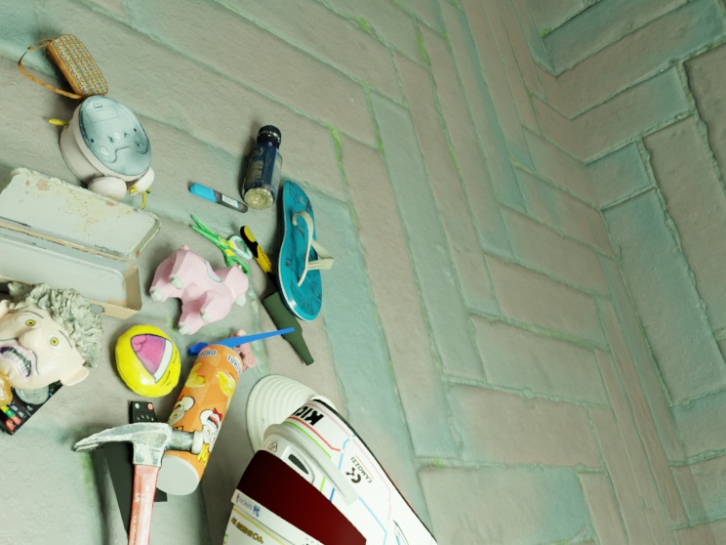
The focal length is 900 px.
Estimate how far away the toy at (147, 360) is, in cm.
110.7
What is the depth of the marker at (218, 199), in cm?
135.9
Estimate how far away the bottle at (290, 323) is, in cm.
135.7
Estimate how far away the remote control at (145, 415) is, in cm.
107.6
